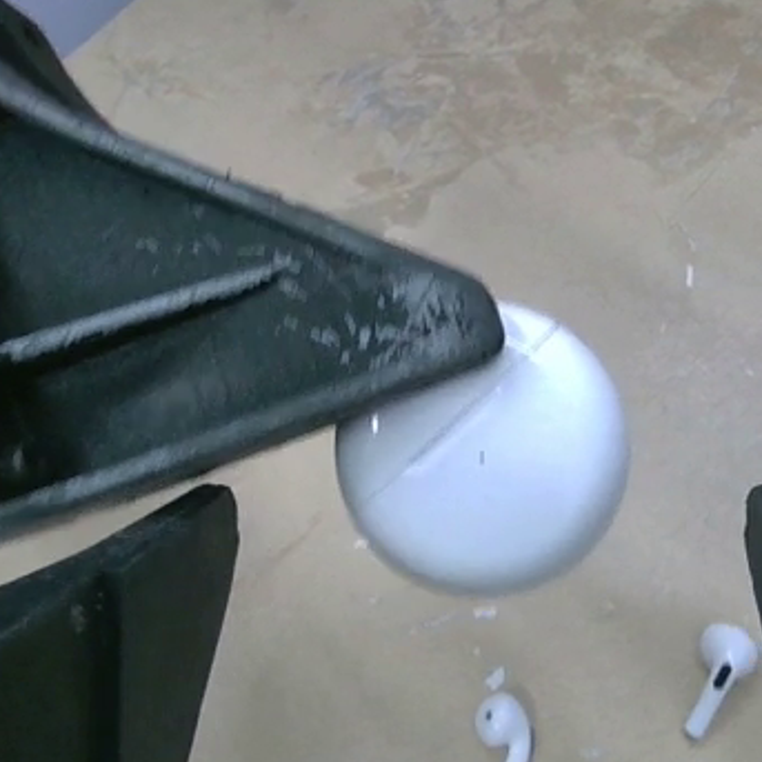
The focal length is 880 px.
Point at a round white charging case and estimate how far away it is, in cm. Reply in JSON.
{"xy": [485, 480], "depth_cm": 13.9}
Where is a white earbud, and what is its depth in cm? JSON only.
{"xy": [505, 725], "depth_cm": 26.2}
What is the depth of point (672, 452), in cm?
29.1
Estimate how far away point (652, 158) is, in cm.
34.9
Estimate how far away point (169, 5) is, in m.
0.53
